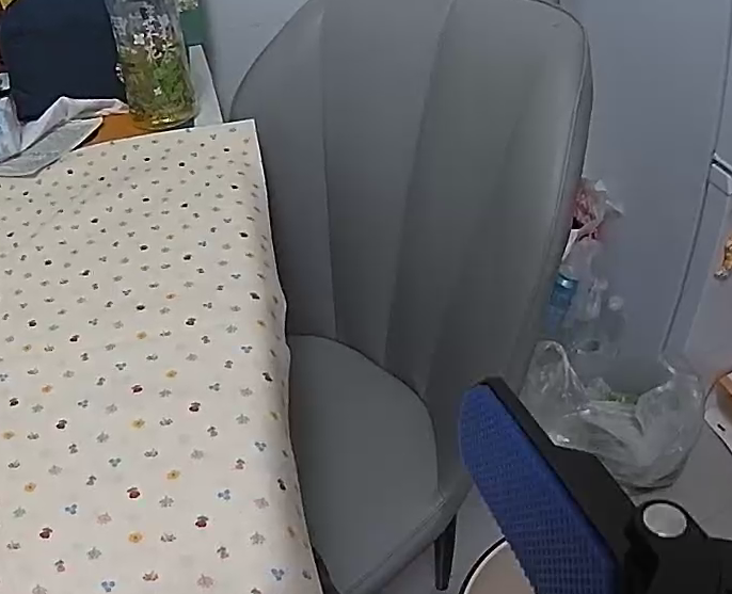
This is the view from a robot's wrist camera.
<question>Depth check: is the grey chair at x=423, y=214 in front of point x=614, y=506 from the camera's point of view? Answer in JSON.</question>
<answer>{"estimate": false}</answer>
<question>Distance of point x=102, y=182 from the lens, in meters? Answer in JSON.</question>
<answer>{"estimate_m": 0.652}</answer>
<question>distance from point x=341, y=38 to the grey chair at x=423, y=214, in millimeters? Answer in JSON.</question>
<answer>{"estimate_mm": 232}</answer>
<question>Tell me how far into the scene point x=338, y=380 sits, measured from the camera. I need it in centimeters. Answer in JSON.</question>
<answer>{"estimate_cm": 83.7}</answer>
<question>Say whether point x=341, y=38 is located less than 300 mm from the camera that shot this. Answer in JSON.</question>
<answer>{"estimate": false}</answer>
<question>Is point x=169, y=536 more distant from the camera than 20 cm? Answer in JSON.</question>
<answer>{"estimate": true}</answer>
